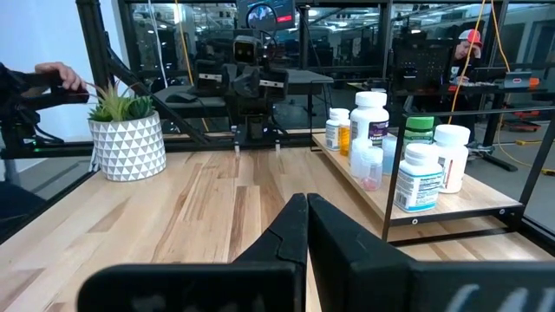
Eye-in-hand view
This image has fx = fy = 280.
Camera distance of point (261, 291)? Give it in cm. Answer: Approximately 3.5 cm.
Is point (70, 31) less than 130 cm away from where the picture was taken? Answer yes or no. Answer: No.
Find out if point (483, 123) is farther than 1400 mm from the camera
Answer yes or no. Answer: Yes.
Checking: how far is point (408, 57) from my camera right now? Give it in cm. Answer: Maybe 227.9 cm.
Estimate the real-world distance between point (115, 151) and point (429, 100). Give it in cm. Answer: Just about 278.4 cm.
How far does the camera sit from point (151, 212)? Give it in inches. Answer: Approximately 17.9 in.
